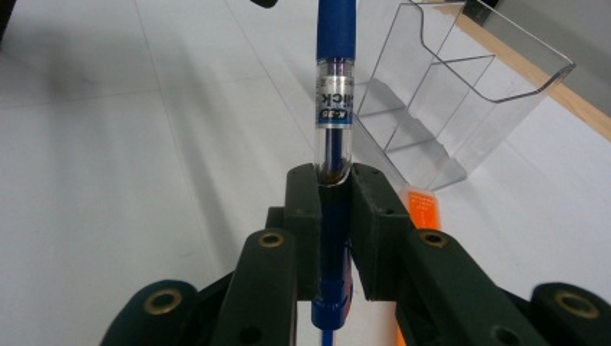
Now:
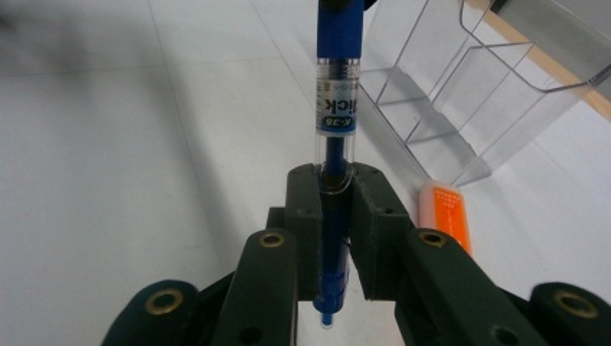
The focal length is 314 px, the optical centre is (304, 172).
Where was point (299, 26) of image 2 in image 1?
[284, 46]
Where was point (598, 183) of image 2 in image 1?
[571, 182]
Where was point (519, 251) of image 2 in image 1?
[493, 248]
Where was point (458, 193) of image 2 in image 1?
[433, 197]
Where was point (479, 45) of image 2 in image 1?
[438, 61]
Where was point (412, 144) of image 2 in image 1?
[391, 153]
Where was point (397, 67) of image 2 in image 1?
[373, 79]
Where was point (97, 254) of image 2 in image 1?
[99, 265]
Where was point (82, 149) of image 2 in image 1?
[84, 170]
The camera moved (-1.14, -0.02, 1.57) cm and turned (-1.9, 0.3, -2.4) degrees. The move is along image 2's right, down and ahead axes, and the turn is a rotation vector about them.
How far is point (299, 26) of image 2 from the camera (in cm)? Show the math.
Match in image 1: (284, 46)
Lens distortion: small
With the camera's turn undone = (284, 46) rotated by (1.9, -0.3, 2.4) degrees = (288, 33)
Disparity in x = 288 − 299 = -11 px
Pixels from centre = 288 − 304 = -16 px
Depth = (focal length × move right − pixels from centre × move ahead) / disparity = (314 × (-1.14) − (-16) × 1.57) / (-11) = (-357.96 − (-25.12)) / (-11) = -332.84 / (-11) = 30.3 cm
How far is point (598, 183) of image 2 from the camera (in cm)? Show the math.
Match in image 1: (571, 182)
Lens distortion: small
With the camera's turn undone = (571, 182) rotated by (1.9, -0.3, 2.4) degrees = (567, 183)
Disparity in x = 567 − 598 = -31 px
Pixels from centre = 567 − 304 = 263 px
Depth = (focal length × move right − pixels from centre × move ahead) / disparity = (314 × (-1.14) − 263 × 1.57) / (-31) = (-357.96 − 412.91) / (-31) = -770.87 / (-31) = 24.9 cm
